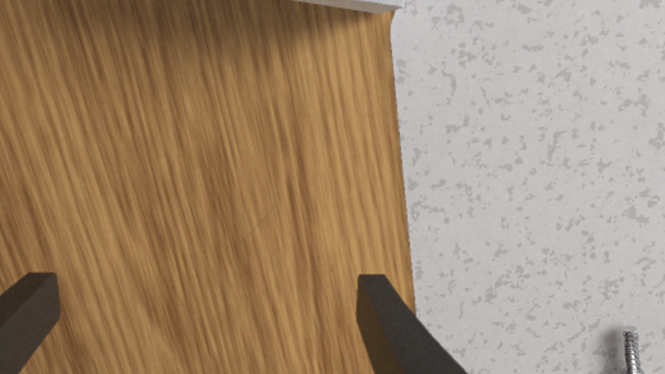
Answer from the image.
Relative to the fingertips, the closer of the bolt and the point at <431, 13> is the point at <431, 13>.
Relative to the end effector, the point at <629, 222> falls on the right.
